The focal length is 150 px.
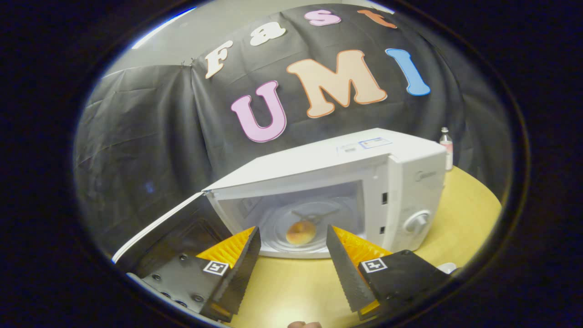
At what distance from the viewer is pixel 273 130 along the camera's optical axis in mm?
638

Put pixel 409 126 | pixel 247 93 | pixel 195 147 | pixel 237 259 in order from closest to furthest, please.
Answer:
pixel 237 259, pixel 409 126, pixel 247 93, pixel 195 147

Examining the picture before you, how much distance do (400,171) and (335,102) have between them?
1.590ft

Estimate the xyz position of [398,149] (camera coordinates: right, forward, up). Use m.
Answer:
(0.153, 0.164, 0.030)

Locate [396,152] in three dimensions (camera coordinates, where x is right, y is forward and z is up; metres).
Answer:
(0.138, 0.154, 0.022)

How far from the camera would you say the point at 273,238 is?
33.1 centimetres

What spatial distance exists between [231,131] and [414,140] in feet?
2.477

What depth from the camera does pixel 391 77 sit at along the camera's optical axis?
37.9 centimetres

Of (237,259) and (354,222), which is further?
(354,222)

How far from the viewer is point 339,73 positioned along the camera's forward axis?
0.452m

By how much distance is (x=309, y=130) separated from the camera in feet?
1.939

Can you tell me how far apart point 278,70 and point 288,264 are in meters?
0.816

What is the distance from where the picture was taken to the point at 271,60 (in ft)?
1.652

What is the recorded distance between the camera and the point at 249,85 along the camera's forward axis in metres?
0.583

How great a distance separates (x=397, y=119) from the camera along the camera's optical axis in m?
0.452

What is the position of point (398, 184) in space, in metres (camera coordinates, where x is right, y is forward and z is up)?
(0.135, 0.146, -0.024)

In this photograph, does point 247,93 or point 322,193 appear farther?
point 247,93

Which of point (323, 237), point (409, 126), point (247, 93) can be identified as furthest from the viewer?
point (247, 93)

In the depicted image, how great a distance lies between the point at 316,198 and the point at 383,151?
327mm

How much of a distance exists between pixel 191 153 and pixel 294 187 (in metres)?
0.837

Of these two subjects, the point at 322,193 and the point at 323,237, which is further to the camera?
the point at 322,193

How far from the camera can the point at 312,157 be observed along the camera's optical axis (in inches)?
10.28

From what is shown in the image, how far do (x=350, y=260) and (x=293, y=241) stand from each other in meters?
0.263
